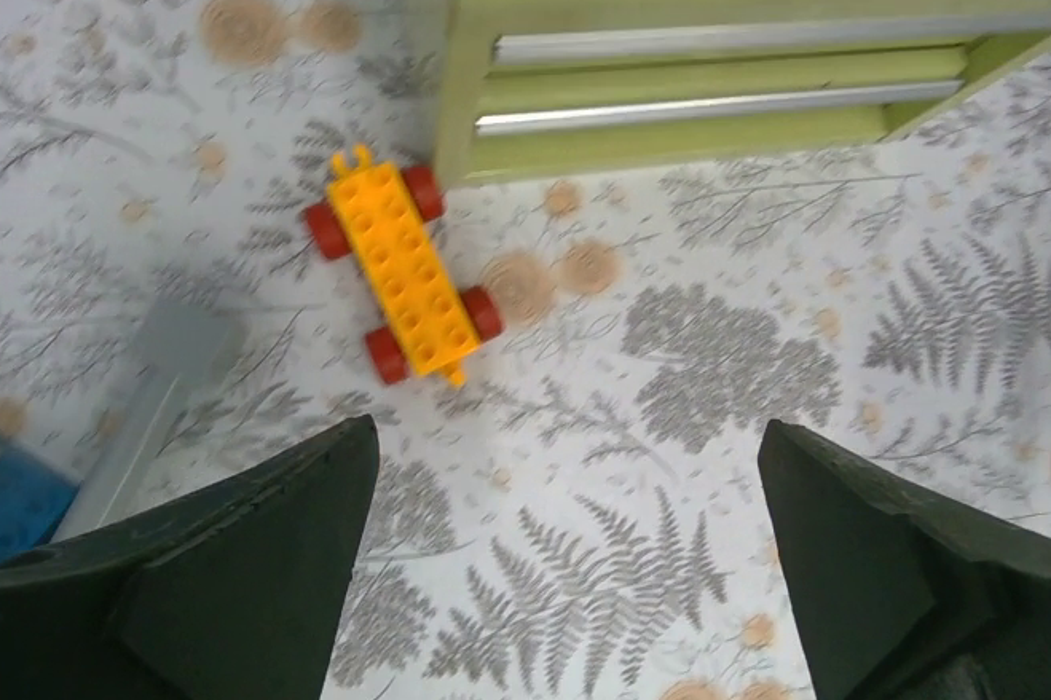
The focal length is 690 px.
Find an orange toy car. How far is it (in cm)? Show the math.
Pixel: (385, 201)
Endpoints: (354, 166), (458, 385)
Span in the image = sqrt((458 - 354)^2 + (385 - 166)^2) = 242 px
Actual span ≈ 10.9 cm
Distance = focal length * actual span / span in the image = 690 * 10.9 / 242 = 31.1 cm
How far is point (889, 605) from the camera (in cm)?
9.2
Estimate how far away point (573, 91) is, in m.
0.281
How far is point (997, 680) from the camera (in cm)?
6.9
